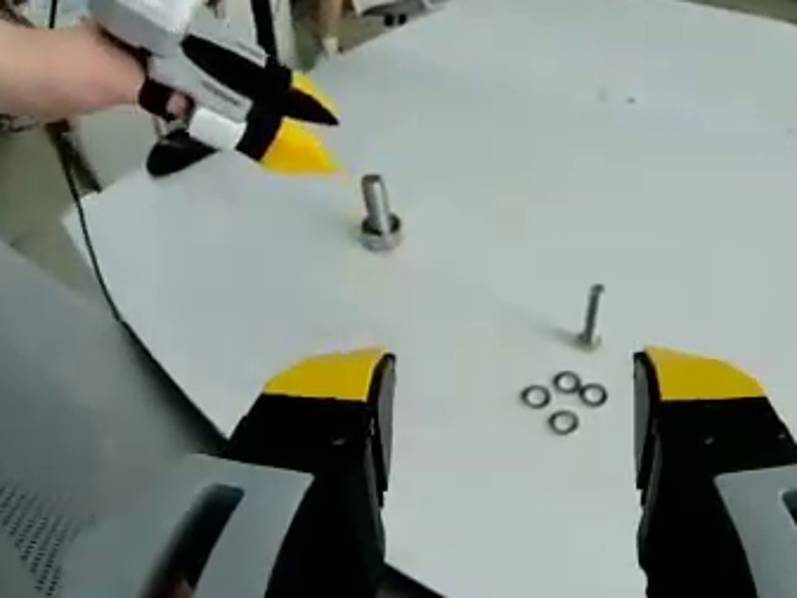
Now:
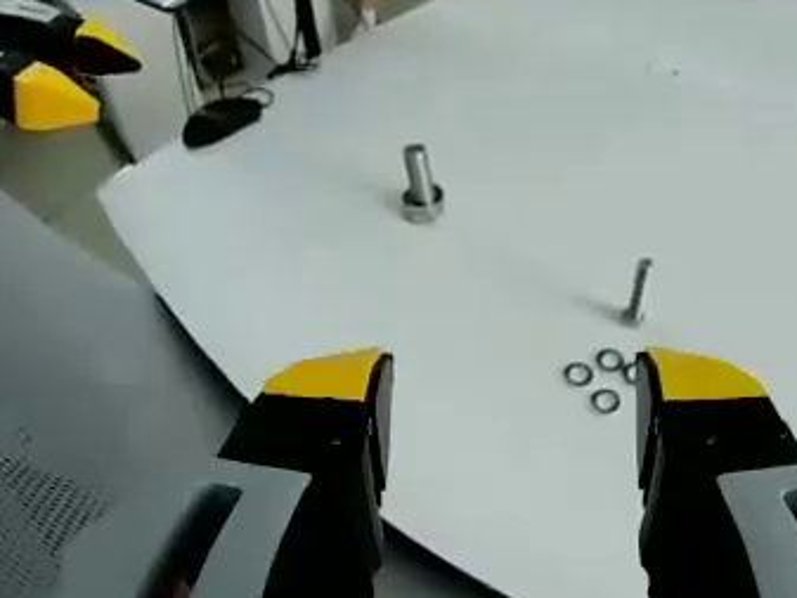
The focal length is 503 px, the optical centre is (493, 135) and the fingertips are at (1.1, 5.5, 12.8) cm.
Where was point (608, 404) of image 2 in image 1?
[566, 425]
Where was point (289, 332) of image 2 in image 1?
[253, 358]
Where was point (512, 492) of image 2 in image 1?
[477, 513]
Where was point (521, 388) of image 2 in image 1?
[483, 411]
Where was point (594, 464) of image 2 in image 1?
[554, 485]
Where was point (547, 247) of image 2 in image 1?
[504, 273]
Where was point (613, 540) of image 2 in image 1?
[580, 557]
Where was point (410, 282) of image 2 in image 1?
[370, 309]
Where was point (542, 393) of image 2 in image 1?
[503, 415]
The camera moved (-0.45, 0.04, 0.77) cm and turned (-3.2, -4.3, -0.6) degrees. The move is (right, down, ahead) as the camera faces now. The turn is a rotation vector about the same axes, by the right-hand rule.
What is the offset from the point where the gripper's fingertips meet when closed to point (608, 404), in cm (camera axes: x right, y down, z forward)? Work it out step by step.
Same point in image 1: (566, 425)
Lens distortion: too large to triangulate
Depth ≈ 26.5 cm
Right of the camera ≈ 6.9 cm
Down from the camera ≈ 16.2 cm
Offset = (right, down, depth) − fingertips = (6.9, 16.2, 26.5) − (1.1, 5.5, 12.8) = (5.8, 10.7, 13.7) cm
Between the fingers? no
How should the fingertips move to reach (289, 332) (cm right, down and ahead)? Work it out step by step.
Same point in image 1: (253, 358)
Lens distortion: too large to triangulate
Depth ≈ 31.7 cm
Right of the camera ≈ -14.5 cm
Down from the camera ≈ 14.0 cm
Offset = (right, down, depth) − fingertips = (-14.5, 14.0, 31.7) − (1.1, 5.5, 12.8) = (-15.6, 8.5, 18.9) cm
Between the fingers? no
